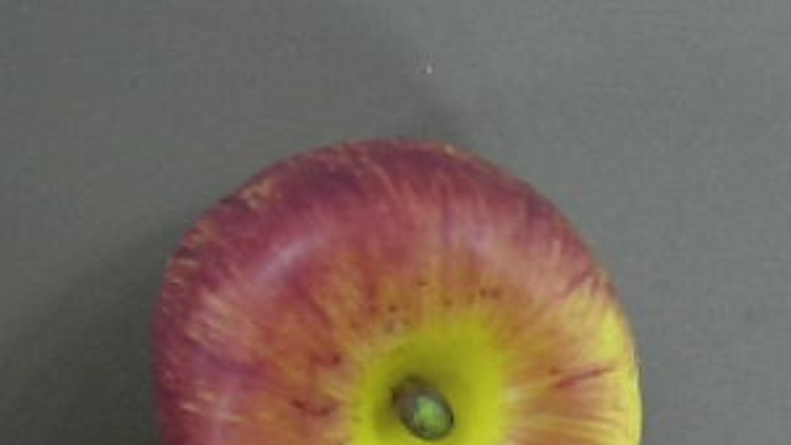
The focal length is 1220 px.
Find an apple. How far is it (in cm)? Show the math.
Position in the image: (394, 352)
Opposite edges: (156, 327), (637, 404)
Size in the image = sqrt((637 - 156)**2 + (404 - 327)**2) = 487 px
True size ~ 6.3 cm
Depth = focal length * true size / size in the image = 1220 * 6.3 / 487 = 15.8 cm
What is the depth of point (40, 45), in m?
0.211
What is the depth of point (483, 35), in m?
0.213
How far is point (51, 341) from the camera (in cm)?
21.5
